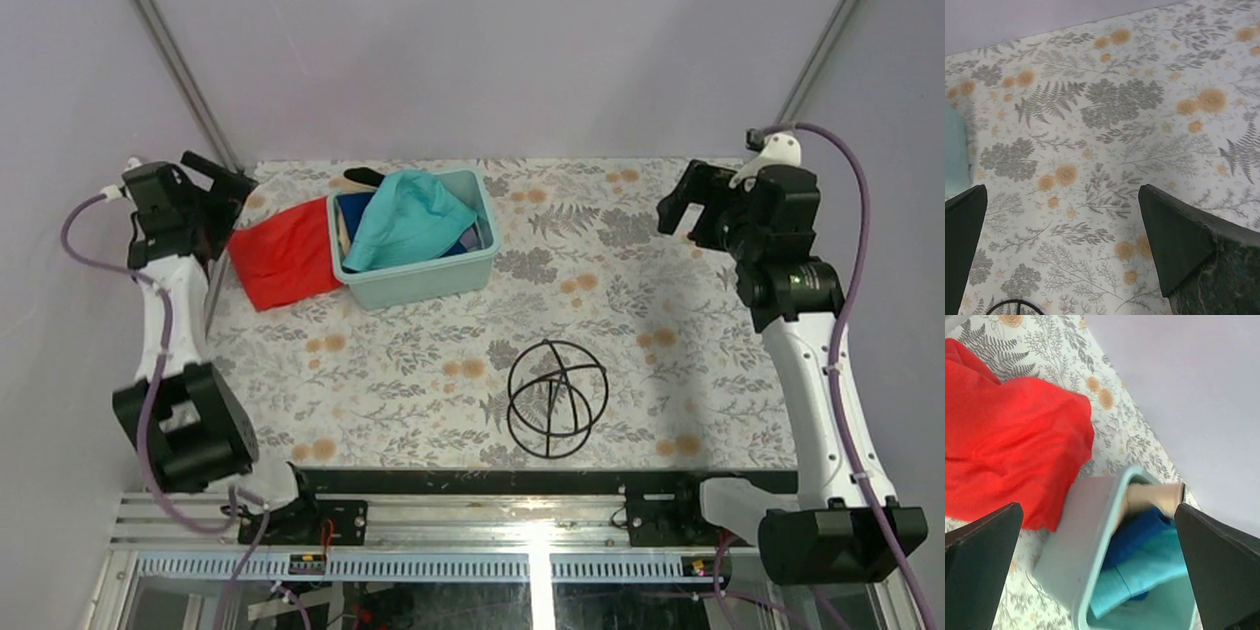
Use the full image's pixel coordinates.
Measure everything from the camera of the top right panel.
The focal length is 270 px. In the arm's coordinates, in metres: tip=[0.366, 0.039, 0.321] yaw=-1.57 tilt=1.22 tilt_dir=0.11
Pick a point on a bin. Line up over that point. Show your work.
Bin: at (946, 157)
Going straight down, the gripper lands at: (1120, 226)
Offset right in the image ≈ -0.284 m
Offset up in the image ≈ 0.115 m
Image right, in the arm's axes = (cos(yaw), sin(yaw)) = (cos(-1.57), sin(-1.57)) = (0.001, -1.000)
Image up, in the arm's axes = (-sin(yaw), cos(yaw)) = (1.000, 0.001)
Move = offset right × image right + offset up × image up = -0.284 × (0.001, -1.000) + 0.115 × (1.000, 0.001) = (0.115, 0.284) m
Goal = tip + move = (0.366, 0.039) + (0.115, 0.284) = (0.481, 0.323) m
Distance to move = √(0.115² + 0.284²) = 0.306 m
Lined up to begin with (within 0.02 m)? 0.306 ≥ 0.02, so no
